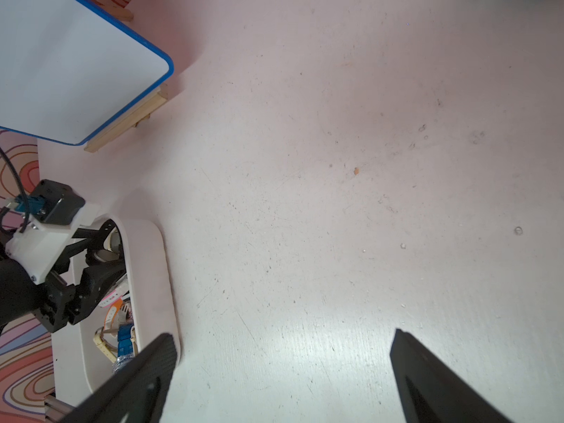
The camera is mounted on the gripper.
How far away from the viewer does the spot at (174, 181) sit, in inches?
Roughly 14.4 inches.
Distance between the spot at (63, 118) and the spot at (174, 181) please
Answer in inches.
Roughly 7.2 inches.
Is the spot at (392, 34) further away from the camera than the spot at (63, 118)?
No.
